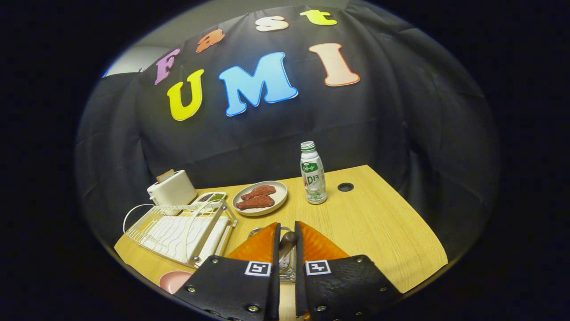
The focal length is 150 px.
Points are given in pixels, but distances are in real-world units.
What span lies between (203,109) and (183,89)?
257 millimetres

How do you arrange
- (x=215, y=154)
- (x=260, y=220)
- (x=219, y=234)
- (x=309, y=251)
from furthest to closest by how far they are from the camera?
1. (x=215, y=154)
2. (x=260, y=220)
3. (x=219, y=234)
4. (x=309, y=251)

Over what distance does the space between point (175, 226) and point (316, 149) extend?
0.669m

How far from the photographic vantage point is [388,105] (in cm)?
48.9

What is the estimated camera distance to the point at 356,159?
23.51 inches

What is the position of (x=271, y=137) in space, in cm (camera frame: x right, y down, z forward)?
(-7.8, -14.0, 61.5)

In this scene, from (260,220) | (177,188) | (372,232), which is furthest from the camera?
(177,188)

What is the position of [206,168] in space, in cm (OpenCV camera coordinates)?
(-44.7, 1.1, 69.6)

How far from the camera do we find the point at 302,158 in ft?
1.191

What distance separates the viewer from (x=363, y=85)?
47.9 centimetres

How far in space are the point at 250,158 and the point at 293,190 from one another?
0.275 meters

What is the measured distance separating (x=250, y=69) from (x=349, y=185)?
0.695 m

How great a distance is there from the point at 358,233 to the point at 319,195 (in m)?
0.161

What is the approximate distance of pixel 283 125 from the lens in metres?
0.590

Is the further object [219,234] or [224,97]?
[224,97]

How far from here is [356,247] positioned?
0.706ft

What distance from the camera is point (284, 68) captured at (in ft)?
1.635

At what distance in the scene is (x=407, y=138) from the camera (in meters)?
0.526

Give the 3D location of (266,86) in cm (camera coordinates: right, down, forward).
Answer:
(-10.0, -39.5, 53.7)

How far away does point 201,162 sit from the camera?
2.256ft

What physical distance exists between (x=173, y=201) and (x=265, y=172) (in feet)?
1.486

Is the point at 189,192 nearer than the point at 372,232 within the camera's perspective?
No
